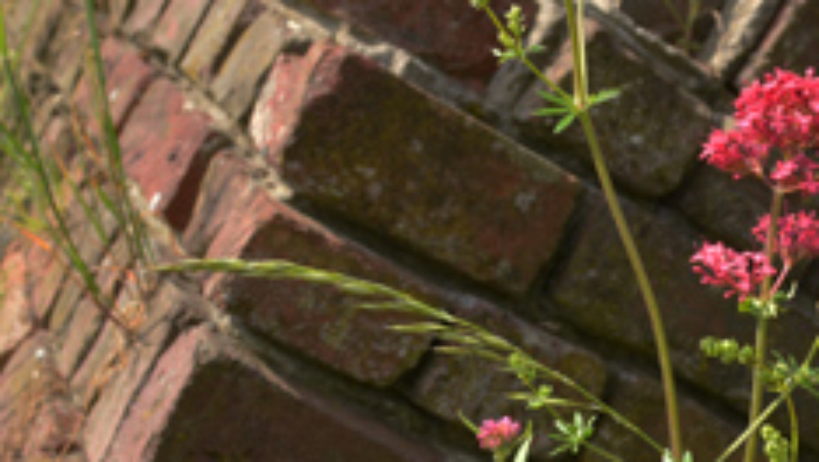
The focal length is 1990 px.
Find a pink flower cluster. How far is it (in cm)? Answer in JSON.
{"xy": [785, 162], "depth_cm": 82.7}
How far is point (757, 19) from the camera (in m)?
1.098
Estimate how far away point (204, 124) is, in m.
1.080
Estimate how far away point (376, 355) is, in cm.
99.2
